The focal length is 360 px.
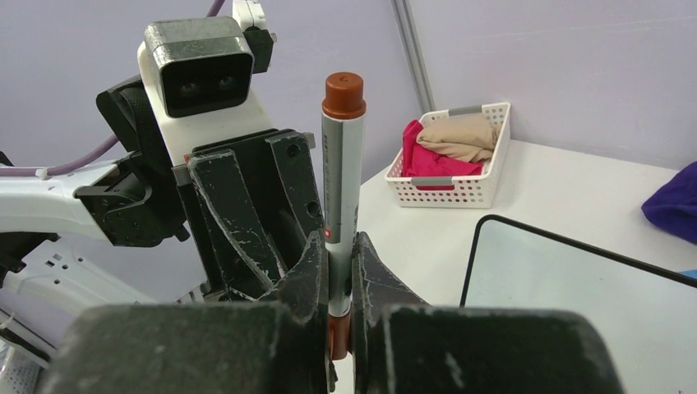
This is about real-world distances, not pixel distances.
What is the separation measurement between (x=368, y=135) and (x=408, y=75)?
19.4cm

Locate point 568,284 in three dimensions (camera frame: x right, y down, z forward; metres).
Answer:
(0.197, 0.077, 0.313)

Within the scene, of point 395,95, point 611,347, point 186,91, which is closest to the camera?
point 186,91

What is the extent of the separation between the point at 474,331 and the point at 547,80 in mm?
795

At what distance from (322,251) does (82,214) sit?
28.5 cm

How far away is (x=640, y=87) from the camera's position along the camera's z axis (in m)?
0.572

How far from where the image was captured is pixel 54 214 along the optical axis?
1.022 ft

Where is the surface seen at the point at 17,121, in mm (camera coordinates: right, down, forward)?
(-523, -122, 561)

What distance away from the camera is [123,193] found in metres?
0.273

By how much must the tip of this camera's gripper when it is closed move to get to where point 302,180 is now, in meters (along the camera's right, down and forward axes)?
(-0.022, -0.026, 0.040)

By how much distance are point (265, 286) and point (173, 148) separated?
85 mm

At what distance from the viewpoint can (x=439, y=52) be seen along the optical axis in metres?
0.867

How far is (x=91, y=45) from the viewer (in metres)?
0.581

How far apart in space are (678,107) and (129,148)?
74.1 centimetres

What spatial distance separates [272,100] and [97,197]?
54.0 cm

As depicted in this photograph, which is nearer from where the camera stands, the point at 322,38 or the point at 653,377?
the point at 653,377

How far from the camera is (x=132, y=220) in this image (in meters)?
0.279

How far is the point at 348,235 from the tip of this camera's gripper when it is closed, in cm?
3.6

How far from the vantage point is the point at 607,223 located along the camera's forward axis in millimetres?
545

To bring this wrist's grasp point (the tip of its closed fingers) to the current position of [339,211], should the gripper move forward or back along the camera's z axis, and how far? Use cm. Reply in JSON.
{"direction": "back", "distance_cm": 4.3}

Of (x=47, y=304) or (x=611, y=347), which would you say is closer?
(x=611, y=347)

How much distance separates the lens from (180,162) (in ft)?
0.604

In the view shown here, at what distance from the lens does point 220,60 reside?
15.6 centimetres

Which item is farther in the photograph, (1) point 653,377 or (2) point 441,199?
(2) point 441,199

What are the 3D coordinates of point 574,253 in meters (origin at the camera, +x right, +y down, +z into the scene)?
(0.199, 0.048, 0.307)

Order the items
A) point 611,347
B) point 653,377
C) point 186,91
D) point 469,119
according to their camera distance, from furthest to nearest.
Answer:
point 469,119, point 611,347, point 653,377, point 186,91

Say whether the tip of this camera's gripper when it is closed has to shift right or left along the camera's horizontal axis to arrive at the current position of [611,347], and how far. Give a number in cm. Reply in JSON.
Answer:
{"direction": "right", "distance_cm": 21.8}
